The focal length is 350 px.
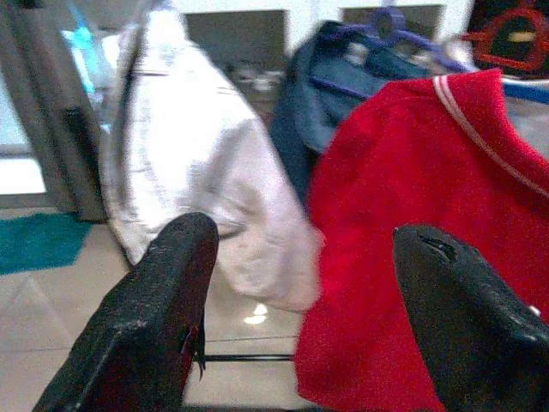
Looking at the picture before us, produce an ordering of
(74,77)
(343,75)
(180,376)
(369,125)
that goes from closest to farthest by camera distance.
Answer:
1. (180,376)
2. (369,125)
3. (343,75)
4. (74,77)

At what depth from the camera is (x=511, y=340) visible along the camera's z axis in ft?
0.19

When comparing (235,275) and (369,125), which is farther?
(235,275)

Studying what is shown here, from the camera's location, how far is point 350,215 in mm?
367

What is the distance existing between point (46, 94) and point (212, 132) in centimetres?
95.0

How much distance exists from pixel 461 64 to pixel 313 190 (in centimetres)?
20.6

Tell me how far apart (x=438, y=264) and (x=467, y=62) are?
1.307ft

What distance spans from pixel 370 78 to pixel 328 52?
67 millimetres

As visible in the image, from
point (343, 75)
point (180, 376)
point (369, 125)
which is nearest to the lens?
point (180, 376)

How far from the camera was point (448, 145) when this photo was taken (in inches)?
11.20

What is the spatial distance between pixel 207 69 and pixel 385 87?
179 mm

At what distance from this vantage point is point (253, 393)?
844mm

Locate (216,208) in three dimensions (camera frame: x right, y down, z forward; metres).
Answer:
(-0.076, 0.004, 0.436)

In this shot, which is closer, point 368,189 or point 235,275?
point 368,189

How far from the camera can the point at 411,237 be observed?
0.09 metres

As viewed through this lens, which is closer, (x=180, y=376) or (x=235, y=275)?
(x=180, y=376)

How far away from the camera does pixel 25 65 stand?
982 millimetres

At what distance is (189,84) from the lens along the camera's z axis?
14.24 inches

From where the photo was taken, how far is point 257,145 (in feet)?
1.21

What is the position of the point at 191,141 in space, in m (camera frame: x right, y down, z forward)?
(-0.089, -0.067, 0.363)

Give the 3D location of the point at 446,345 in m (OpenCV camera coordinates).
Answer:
(0.035, 0.029, 0.073)

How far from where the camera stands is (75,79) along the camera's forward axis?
1040 mm

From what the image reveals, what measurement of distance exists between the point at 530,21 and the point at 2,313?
1.42m
